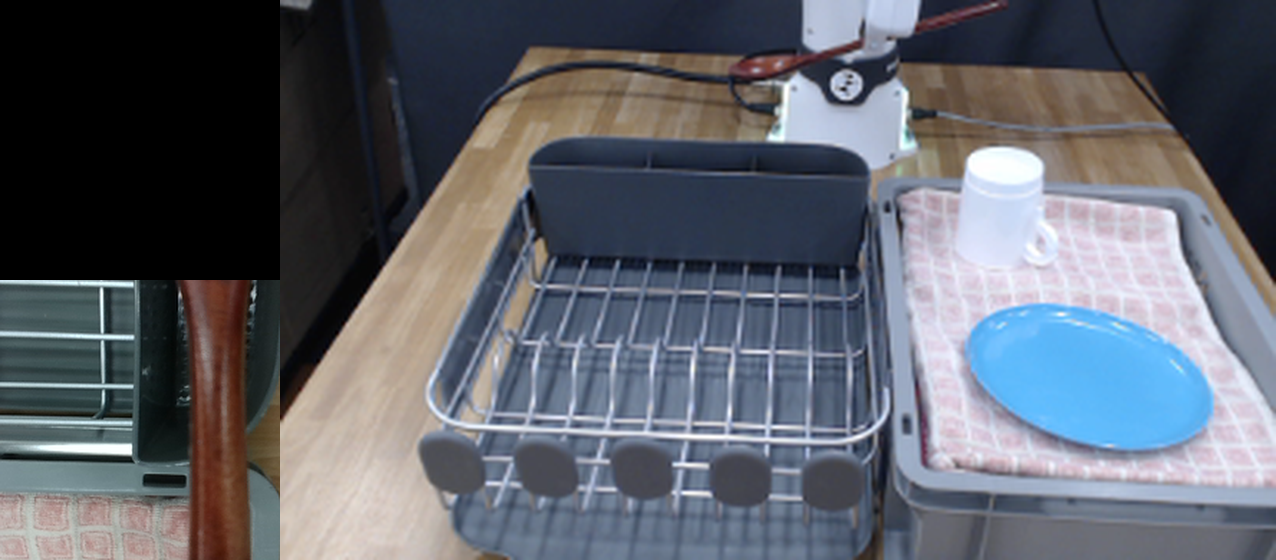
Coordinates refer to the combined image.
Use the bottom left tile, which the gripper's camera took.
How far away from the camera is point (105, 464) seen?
8.14 inches

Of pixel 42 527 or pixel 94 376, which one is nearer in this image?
pixel 42 527

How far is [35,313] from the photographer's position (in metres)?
0.28

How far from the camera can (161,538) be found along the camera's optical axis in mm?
228

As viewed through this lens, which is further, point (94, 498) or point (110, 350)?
point (110, 350)

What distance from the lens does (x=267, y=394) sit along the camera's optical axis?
0.16 m

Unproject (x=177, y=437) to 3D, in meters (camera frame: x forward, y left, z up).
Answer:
(0.205, -0.017, -0.008)

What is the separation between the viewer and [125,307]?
269 millimetres

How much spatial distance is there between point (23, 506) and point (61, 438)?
0.149 ft

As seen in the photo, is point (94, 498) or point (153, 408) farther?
point (94, 498)

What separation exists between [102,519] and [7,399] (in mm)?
109

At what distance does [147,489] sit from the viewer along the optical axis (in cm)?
20.7

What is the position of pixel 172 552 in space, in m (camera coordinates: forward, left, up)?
(0.232, -0.017, -0.070)

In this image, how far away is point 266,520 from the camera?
204mm

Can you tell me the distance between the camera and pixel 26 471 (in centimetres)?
21.1

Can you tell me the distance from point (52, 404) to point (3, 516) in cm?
8.1

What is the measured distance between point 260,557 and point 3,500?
0.13 m
